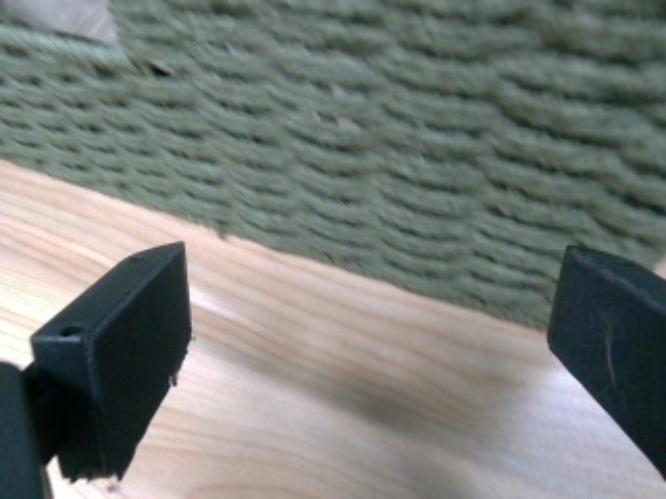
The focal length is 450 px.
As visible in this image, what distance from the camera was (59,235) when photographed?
7.27 inches

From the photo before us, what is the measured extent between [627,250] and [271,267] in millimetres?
112

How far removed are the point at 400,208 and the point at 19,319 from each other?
0.143 m

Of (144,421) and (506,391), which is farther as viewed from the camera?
(506,391)

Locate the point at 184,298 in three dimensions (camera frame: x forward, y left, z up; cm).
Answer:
(9.2, 3.0, -1.0)

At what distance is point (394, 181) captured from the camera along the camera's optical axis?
0.125m

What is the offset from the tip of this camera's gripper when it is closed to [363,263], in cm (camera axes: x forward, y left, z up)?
(4.5, -0.4, 0.2)

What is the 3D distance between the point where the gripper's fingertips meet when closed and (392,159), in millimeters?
32

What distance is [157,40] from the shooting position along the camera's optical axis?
0.397 ft

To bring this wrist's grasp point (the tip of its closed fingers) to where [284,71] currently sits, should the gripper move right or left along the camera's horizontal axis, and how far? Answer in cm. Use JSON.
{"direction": "left", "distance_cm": 1.9}

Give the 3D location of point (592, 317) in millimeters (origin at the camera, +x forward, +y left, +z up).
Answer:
(84, -48, -12)

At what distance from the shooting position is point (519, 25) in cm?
8.4

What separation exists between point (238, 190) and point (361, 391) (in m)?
0.078

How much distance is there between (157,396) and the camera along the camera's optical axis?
81mm

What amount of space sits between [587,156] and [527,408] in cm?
7.8

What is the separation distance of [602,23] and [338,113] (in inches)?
2.31

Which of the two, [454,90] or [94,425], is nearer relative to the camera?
[94,425]

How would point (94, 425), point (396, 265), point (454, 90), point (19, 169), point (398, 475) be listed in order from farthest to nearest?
point (19, 169)
point (396, 265)
point (398, 475)
point (454, 90)
point (94, 425)

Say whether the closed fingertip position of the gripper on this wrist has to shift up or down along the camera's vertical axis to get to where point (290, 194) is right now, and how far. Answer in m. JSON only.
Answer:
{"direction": "up", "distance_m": 0.024}

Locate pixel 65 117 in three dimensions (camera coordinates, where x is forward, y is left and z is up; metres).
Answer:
(0.167, 0.100, 0.050)

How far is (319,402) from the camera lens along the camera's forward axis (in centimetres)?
14.0

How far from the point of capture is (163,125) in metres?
0.147

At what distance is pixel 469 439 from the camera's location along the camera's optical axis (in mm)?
132

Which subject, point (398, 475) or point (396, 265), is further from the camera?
point (396, 265)

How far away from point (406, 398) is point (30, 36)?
0.547 ft

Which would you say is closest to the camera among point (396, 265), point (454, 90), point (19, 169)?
point (454, 90)

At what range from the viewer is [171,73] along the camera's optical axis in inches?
5.04
